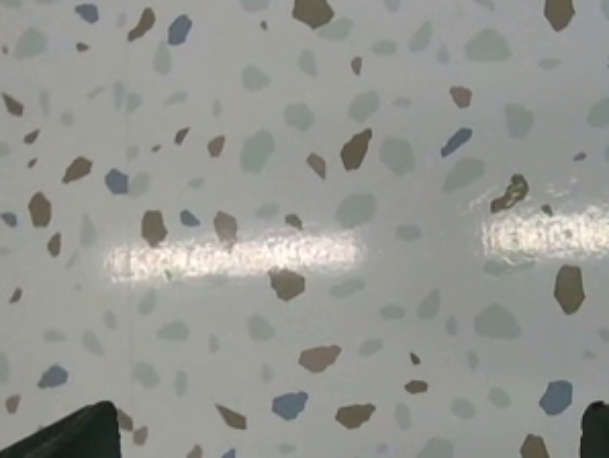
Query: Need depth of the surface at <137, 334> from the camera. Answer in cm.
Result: ~40.4 cm
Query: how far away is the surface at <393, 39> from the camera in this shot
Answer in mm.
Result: ~371 mm
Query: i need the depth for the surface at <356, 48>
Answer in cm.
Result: ~37.8 cm
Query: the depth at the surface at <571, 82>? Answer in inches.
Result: ~13.3 in
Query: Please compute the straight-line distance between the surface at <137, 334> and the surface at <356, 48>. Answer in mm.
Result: ~174 mm
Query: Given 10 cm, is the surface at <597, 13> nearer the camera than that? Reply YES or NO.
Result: NO
